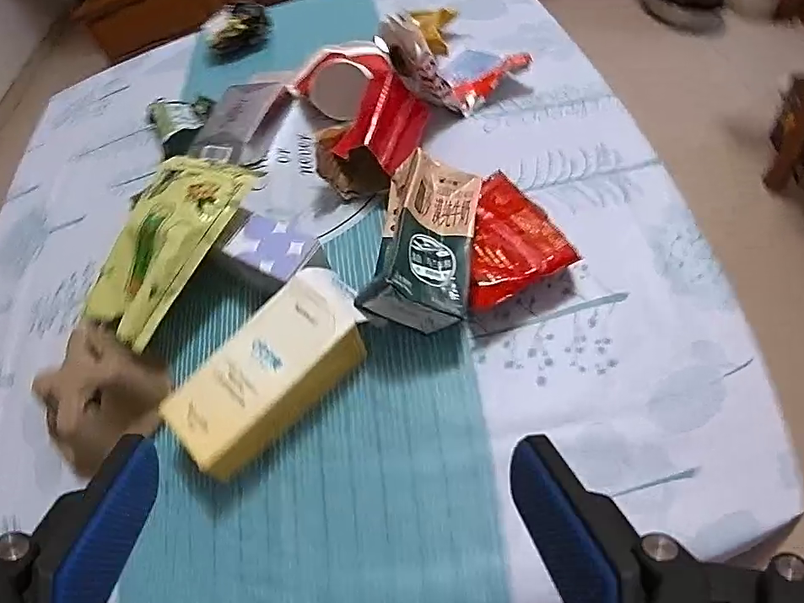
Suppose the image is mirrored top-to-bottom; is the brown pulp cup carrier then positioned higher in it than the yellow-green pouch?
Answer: yes
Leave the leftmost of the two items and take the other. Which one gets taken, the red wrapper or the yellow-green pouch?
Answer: the red wrapper
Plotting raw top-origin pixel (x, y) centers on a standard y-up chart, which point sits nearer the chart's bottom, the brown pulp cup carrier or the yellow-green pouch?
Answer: the yellow-green pouch
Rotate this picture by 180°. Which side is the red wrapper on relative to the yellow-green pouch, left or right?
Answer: left
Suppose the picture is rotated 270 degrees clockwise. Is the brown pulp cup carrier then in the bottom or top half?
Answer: bottom
